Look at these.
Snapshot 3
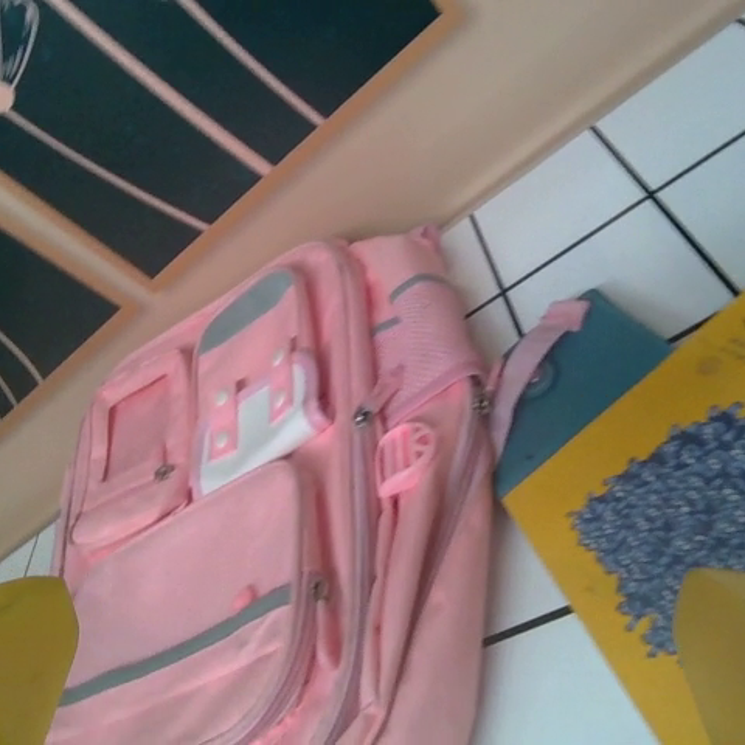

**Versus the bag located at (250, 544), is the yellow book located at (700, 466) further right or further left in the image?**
Right

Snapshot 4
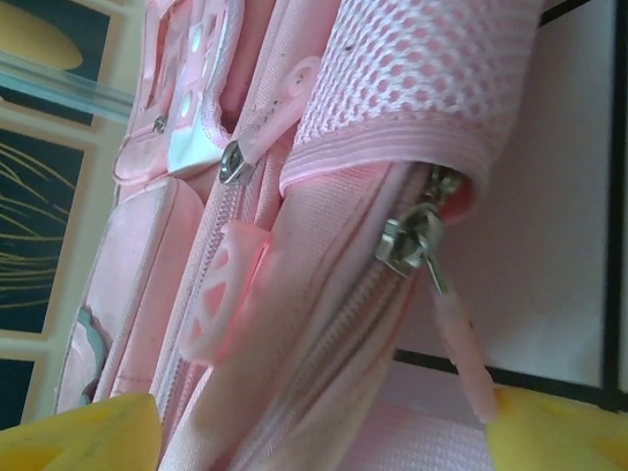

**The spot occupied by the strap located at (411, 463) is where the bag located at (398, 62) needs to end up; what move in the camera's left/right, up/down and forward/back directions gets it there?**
14 millimetres right; 99 millimetres down; 51 millimetres forward

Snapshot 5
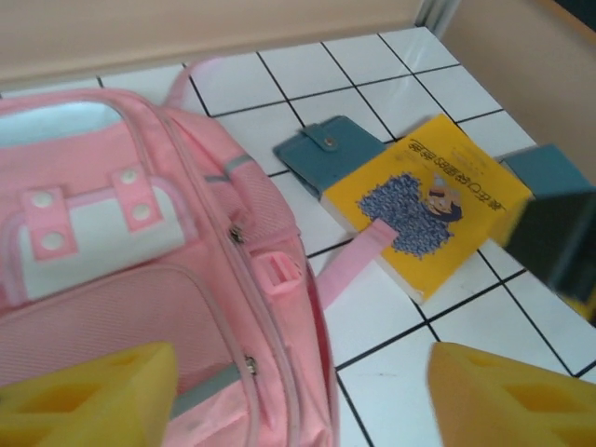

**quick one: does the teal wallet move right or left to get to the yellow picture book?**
Right

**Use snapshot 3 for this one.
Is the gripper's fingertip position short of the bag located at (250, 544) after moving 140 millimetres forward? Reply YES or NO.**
YES

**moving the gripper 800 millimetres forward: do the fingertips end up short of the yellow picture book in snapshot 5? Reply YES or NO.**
NO

